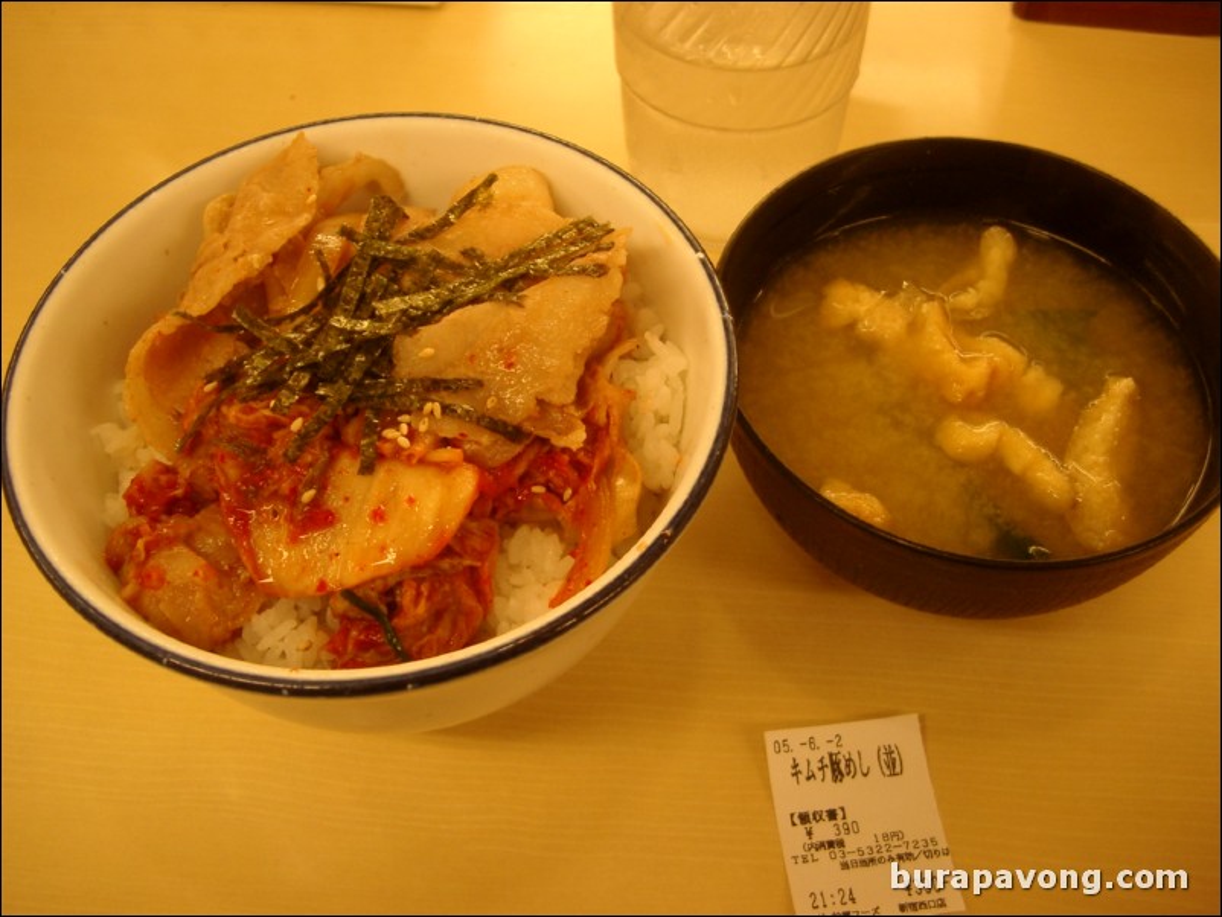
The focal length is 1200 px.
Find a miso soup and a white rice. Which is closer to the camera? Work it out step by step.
Miso soup: pixel (977, 389), depth ~ 26.4 cm
White rice: pixel (518, 549), depth ~ 23.3 cm
Depths: 23.3 < 26.4
Answer: white rice
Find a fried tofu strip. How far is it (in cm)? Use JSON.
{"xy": [1102, 466], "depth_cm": 25.2}
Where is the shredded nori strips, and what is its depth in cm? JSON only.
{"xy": [377, 317], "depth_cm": 23.0}
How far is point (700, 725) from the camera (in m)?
0.26
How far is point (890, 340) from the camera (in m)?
0.27
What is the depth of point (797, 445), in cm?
26.2
